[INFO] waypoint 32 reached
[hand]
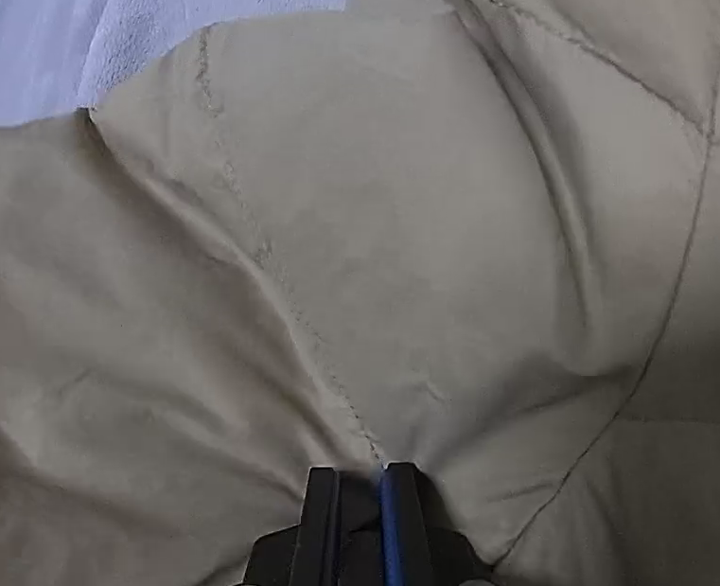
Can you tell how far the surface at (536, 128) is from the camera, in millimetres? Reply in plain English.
The surface at (536, 128) lies at roughly 103mm from the camera.

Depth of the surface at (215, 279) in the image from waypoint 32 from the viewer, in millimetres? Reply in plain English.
The surface at (215, 279) in the image from waypoint 32 lies at roughly 126mm from the camera.

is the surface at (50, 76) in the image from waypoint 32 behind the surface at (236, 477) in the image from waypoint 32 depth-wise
Yes

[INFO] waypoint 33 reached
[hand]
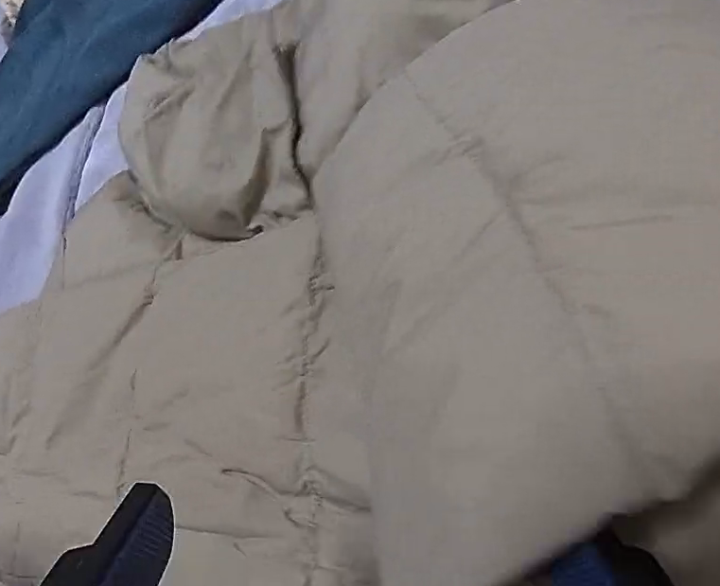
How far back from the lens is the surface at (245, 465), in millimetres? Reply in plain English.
Seen from the camera, the surface at (245, 465) lies at a depth of 183mm.

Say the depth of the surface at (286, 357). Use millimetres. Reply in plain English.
Seen from the camera, the surface at (286, 357) lies at a depth of 188mm.

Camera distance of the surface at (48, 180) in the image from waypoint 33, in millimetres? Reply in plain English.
Measured from the camera, the surface at (48, 180) in the image from waypoint 33 is 445mm away.

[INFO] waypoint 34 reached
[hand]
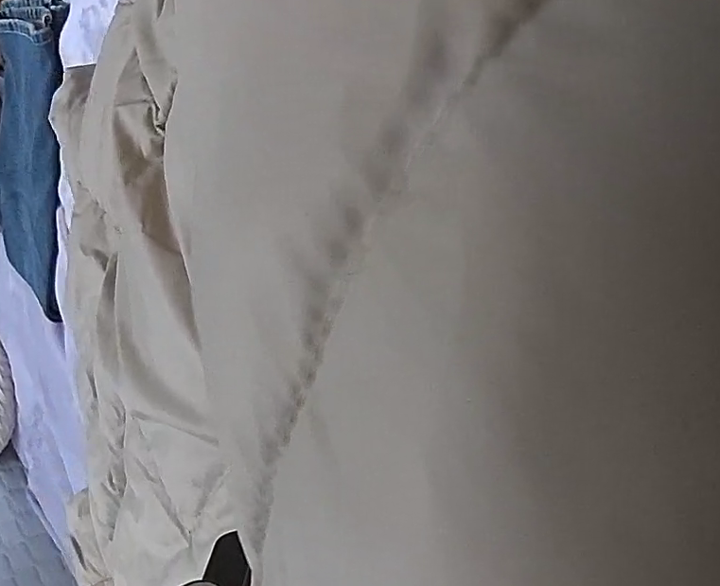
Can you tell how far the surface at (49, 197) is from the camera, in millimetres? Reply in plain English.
Seen from the camera, the surface at (49, 197) lies at a depth of 658mm.

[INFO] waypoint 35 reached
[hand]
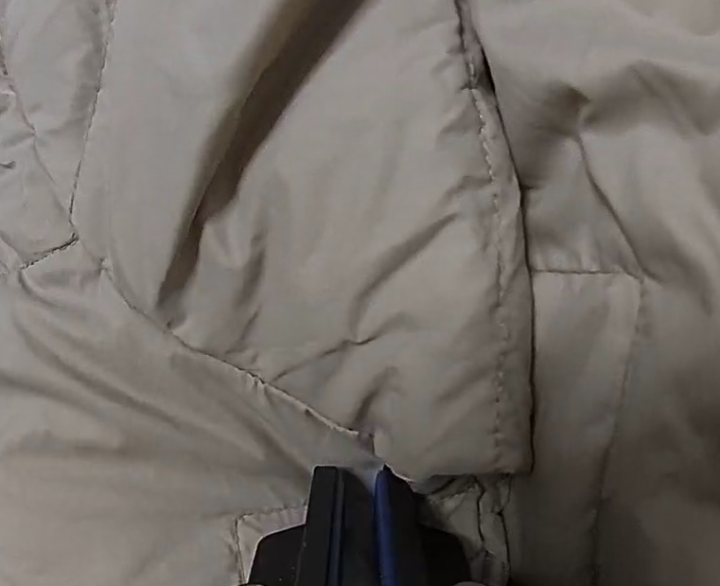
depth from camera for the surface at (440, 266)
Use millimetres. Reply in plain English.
Along the camera's viewing axis, the surface at (440, 266) is 102mm out.

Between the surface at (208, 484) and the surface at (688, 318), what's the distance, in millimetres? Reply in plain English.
Straight-line distance, the surface at (208, 484) to the surface at (688, 318): 105mm.

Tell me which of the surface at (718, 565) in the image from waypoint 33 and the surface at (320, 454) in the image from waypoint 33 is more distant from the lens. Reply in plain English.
Of the surface at (718, 565) in the image from waypoint 33 and the surface at (320, 454) in the image from waypoint 33, the camera is farther from the surface at (320, 454) in the image from waypoint 33.

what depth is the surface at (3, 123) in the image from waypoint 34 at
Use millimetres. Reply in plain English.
The camera sees the surface at (3, 123) in the image from waypoint 34 at a depth of 715mm.

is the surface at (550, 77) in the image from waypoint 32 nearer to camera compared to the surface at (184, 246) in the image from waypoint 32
Yes

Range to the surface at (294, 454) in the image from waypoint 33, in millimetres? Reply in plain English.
The surface at (294, 454) in the image from waypoint 33 appears at a camera distance of 173mm.

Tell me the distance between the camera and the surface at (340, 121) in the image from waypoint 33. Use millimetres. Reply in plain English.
The range from the camera to the surface at (340, 121) in the image from waypoint 33 is 204mm.

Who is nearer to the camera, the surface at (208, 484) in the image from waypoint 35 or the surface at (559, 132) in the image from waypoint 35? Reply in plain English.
Of the surface at (208, 484) in the image from waypoint 35 and the surface at (559, 132) in the image from waypoint 35, the one in front from the camera's view is the surface at (559, 132) in the image from waypoint 35.

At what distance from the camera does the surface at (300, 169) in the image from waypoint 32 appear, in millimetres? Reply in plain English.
Seen from the camera, the surface at (300, 169) in the image from waypoint 32 lies at a depth of 121mm.

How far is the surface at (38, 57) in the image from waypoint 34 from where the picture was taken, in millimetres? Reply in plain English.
The distance between the lens and the surface at (38, 57) in the image from waypoint 34 is 564mm.

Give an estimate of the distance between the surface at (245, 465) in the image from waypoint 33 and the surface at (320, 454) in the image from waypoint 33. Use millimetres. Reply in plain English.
The real-world distance between the surface at (245, 465) in the image from waypoint 33 and the surface at (320, 454) in the image from waypoint 33 is approximately 30mm.

